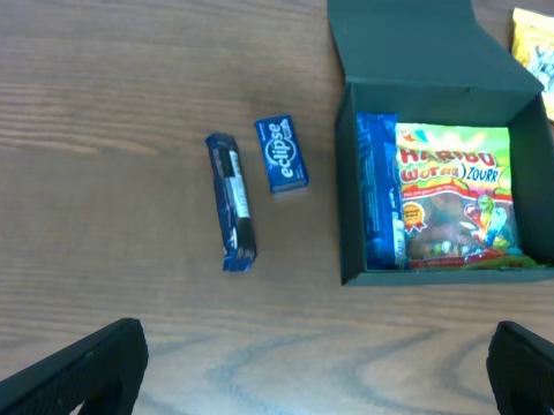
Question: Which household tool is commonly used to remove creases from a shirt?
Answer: A clothes iron

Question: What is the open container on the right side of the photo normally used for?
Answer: Holding or storing items

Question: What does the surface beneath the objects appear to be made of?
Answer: The surface appears to be made of wood.

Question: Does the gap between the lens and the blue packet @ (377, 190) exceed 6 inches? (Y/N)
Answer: Y

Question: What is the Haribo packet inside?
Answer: A dark green box

